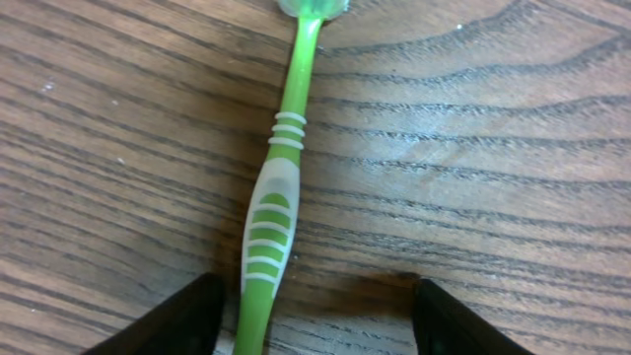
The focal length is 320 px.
What three-part shift, in the hand's frame, reaches the toothbrush near (272, 212) (centimetres)?
Answer:
1.0 centimetres left / 2.8 centimetres up / 0.0 centimetres forward
